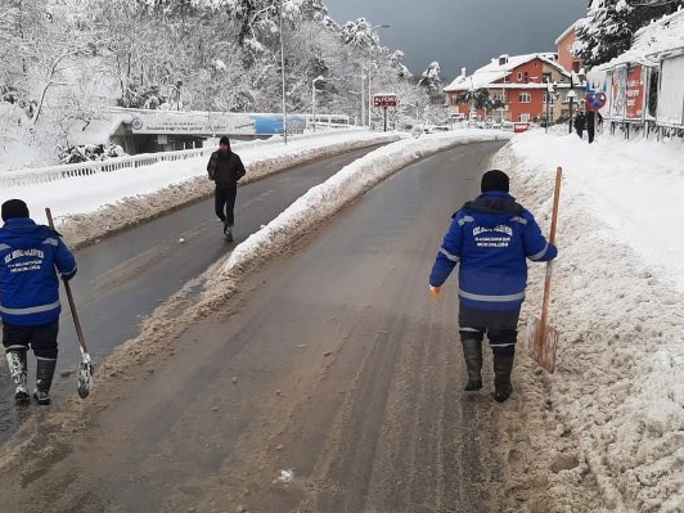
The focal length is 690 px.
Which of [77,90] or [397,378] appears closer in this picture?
[397,378]

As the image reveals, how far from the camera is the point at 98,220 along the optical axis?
14.4 m

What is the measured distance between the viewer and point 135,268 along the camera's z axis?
424 inches

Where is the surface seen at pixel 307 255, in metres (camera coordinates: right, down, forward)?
(-0.57, -0.02, 11.45)

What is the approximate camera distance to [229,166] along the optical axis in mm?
13268

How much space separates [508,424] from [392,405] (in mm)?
937

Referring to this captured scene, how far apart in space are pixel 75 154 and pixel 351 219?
3924 cm

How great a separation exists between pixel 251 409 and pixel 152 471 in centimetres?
111

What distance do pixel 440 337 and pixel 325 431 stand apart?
2449 mm

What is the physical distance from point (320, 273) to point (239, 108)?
65955mm

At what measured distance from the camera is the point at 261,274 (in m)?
10.1

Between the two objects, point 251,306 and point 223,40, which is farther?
point 223,40

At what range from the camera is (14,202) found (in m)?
5.59

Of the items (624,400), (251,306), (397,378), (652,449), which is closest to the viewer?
(652,449)

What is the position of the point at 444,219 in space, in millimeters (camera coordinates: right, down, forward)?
(2176, -787, 14647)

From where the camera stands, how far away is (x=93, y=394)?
5.88 m

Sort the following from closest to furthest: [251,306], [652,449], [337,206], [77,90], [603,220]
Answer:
[652,449]
[251,306]
[603,220]
[337,206]
[77,90]

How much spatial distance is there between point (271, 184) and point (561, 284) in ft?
50.4

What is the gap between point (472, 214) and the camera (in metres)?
5.62

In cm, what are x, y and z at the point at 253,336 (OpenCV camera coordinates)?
(-95, 86, 734)

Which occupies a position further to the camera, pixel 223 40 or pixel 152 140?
pixel 223 40

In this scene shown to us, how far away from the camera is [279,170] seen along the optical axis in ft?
91.8

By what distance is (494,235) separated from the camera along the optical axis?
5.56 metres
